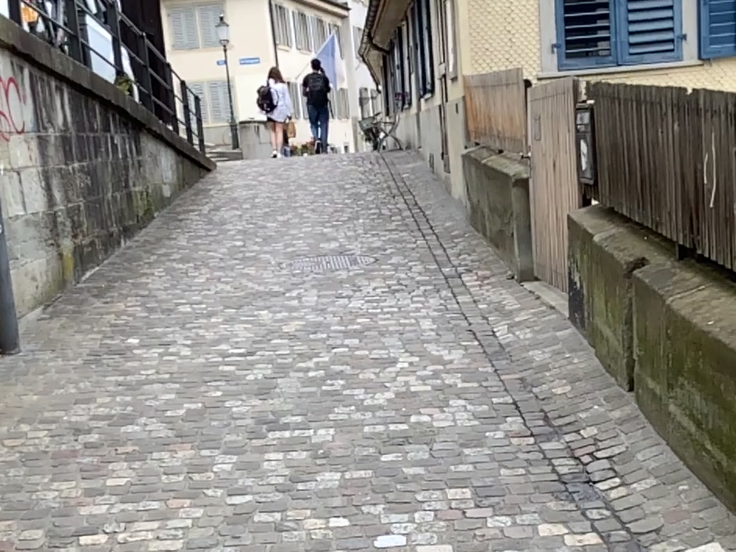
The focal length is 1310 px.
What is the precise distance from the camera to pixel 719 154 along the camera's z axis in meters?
4.39

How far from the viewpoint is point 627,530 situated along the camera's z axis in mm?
3977

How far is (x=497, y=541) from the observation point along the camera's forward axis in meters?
3.98

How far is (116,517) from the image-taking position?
4.43 meters

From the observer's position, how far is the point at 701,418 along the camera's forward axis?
4252mm

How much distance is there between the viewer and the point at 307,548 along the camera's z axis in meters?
4.02
